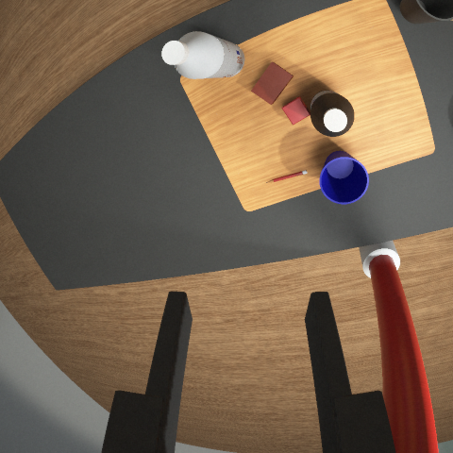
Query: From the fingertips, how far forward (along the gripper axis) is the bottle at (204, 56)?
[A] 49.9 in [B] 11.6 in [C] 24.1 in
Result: B
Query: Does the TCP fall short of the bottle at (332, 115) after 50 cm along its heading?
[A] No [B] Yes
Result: A
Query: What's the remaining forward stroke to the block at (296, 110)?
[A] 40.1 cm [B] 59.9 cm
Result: A
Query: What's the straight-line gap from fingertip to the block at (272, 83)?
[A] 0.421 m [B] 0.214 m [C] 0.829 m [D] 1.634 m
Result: A
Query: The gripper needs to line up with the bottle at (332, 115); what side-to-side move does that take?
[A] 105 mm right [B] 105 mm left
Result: A
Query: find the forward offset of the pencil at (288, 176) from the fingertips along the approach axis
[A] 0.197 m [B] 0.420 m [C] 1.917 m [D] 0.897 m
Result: B
